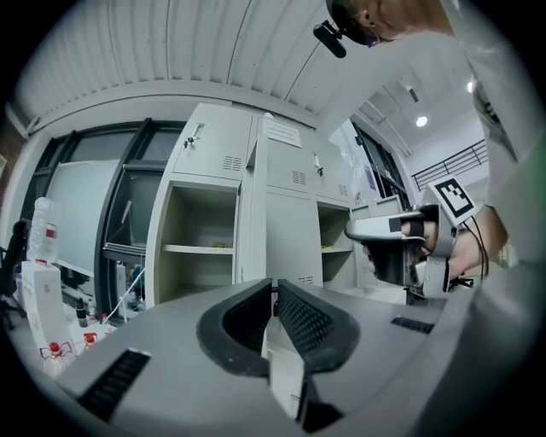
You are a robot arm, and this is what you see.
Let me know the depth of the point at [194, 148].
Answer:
410 mm
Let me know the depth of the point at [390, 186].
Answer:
2880 mm
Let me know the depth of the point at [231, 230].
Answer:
748 mm
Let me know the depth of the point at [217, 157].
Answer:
437 mm
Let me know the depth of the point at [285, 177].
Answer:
525 mm
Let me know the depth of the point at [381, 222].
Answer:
132 mm
